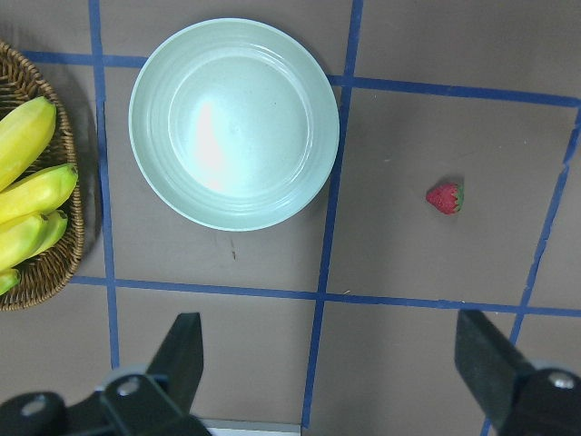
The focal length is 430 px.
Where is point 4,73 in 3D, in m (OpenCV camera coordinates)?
(-0.274, -0.134, 0.395)

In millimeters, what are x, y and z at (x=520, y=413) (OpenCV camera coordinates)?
(44, 39, 84)

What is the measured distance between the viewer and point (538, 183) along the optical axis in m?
0.449

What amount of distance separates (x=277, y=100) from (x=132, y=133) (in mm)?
140

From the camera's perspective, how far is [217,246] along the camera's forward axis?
0.469 metres

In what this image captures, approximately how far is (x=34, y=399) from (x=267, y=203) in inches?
13.81

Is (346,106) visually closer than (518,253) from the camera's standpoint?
Yes

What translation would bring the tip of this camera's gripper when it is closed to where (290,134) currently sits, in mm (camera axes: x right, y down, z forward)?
(-18, -120, 263)

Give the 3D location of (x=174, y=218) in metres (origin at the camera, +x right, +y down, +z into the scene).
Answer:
(-0.132, 0.002, 0.456)

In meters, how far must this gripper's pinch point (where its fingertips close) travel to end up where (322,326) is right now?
0.358

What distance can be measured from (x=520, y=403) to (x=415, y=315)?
425mm

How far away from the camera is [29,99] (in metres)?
0.404

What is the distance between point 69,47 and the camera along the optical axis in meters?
0.399

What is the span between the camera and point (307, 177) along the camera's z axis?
16.84 inches

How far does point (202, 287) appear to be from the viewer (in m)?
0.485

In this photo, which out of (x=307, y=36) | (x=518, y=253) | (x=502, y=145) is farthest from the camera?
(x=518, y=253)

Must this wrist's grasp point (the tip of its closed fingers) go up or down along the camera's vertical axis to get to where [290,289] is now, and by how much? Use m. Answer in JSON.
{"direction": "down", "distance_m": 0.045}

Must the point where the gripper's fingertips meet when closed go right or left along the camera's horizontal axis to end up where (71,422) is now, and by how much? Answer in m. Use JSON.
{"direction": "left", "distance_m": 0.062}

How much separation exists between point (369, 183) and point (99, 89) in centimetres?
28.5

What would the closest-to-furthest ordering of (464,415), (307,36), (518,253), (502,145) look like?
(307,36) → (502,145) → (518,253) → (464,415)

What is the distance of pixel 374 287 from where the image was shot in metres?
0.488

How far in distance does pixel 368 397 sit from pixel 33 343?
41.7 cm

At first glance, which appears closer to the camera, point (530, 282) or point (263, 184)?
point (263, 184)

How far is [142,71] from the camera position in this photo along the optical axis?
0.380 metres

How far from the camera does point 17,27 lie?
15.43 inches

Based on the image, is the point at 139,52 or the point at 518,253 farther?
the point at 518,253

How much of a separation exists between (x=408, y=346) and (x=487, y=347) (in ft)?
1.387
